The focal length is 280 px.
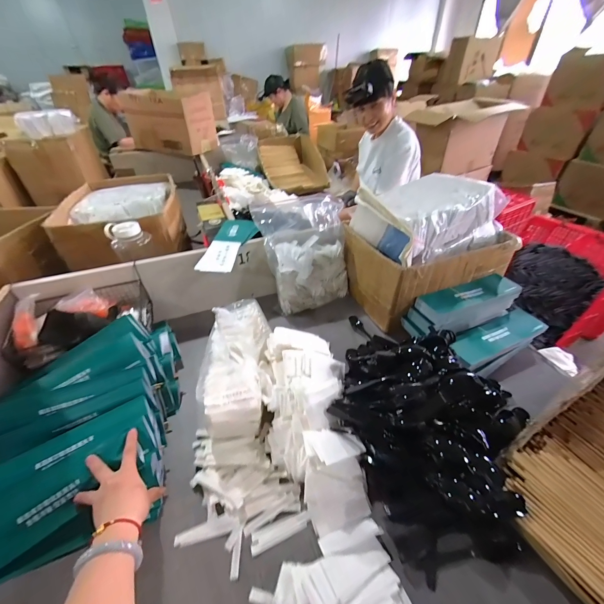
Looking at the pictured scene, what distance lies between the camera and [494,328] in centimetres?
70.0

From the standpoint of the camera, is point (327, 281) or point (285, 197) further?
point (285, 197)

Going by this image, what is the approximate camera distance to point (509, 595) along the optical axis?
0.381m

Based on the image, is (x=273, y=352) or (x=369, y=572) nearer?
(x=369, y=572)

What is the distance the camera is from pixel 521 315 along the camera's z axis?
2.368 ft

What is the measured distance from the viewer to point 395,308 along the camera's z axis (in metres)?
0.726

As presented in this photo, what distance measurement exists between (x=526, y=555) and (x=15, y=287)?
1.089 meters

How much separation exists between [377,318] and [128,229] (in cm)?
72.8

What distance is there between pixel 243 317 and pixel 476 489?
50.0cm

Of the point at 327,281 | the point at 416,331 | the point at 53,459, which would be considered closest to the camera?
the point at 53,459

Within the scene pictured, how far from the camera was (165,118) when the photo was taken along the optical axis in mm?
1537

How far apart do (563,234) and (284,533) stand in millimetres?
1617

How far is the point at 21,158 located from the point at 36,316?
1.163 metres

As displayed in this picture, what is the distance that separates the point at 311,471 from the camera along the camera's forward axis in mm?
451

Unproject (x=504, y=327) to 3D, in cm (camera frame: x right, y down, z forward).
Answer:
(50.9, 6.3, 70.2)

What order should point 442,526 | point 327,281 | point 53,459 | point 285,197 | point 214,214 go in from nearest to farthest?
point 442,526 < point 53,459 < point 327,281 < point 214,214 < point 285,197

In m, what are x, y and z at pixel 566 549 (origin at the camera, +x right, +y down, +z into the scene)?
(0.356, 0.333, 0.377)

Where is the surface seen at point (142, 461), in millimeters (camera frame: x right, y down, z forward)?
(-272, 272, 476)

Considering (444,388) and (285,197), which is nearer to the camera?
(444,388)

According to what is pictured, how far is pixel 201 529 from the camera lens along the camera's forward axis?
0.448 m

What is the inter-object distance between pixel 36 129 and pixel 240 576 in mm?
1851

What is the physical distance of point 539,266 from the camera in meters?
1.293

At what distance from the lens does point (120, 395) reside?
1.792 ft
